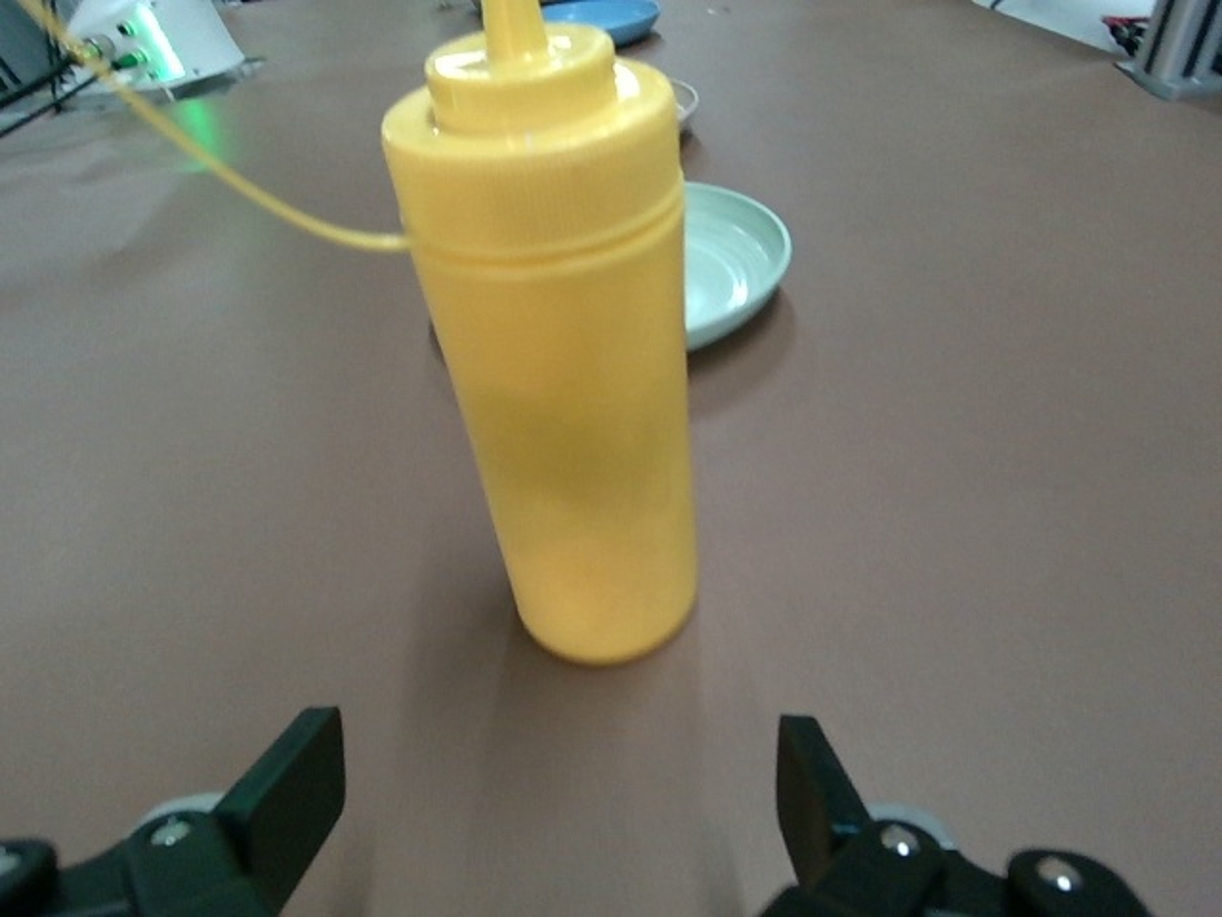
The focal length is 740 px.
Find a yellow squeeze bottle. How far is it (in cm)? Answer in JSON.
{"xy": [531, 157], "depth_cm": 13.0}
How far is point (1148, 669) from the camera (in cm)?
21.7
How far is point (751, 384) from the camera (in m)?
0.34
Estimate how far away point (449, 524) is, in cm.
29.6
